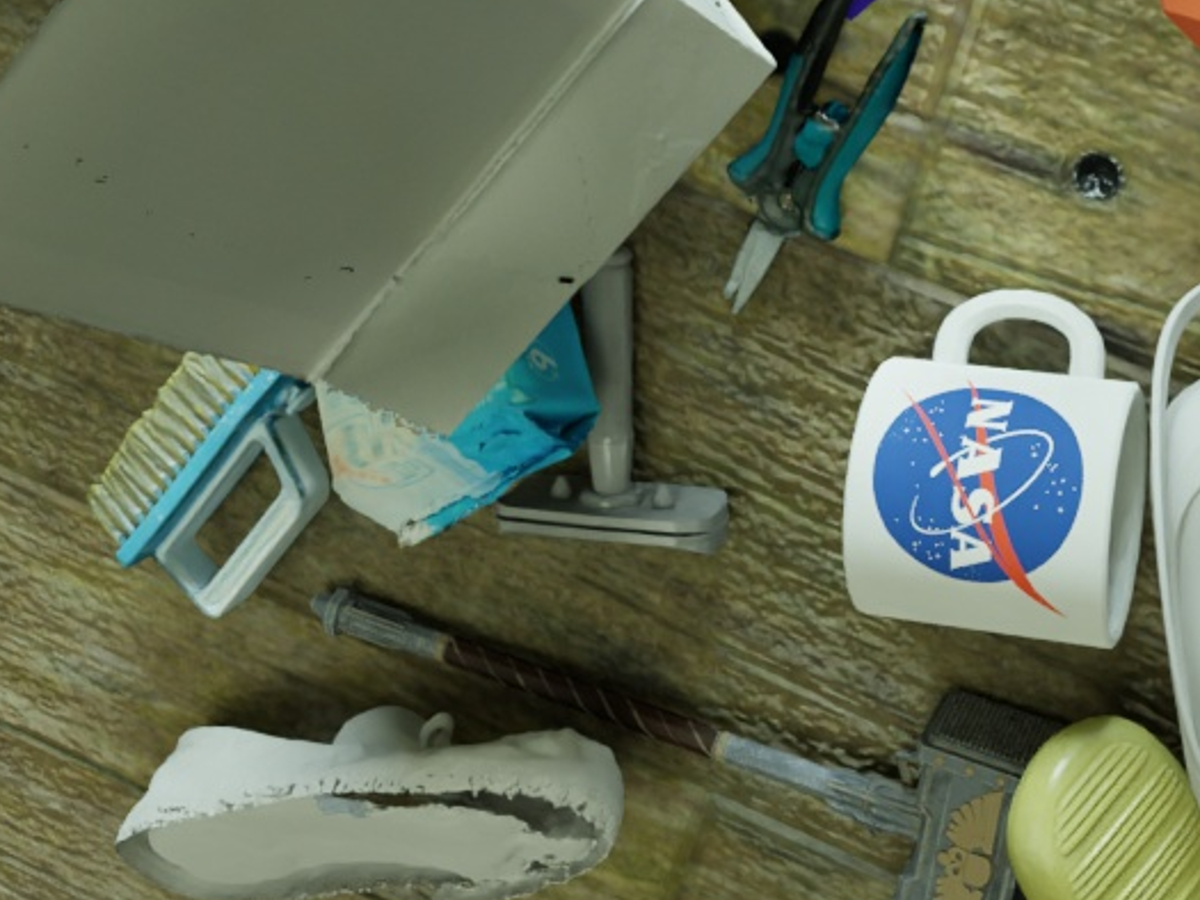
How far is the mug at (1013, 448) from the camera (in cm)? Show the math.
Edges: (997, 289), (997, 634)
Real span ≈ 12.3 cm
Span in pixels = 634 - 289 = 345 px
Focal length ≈ 2100 px
Depth = focal length × real span / span in pixels = 2100 × 12.3 / 345 = 74.9 cm
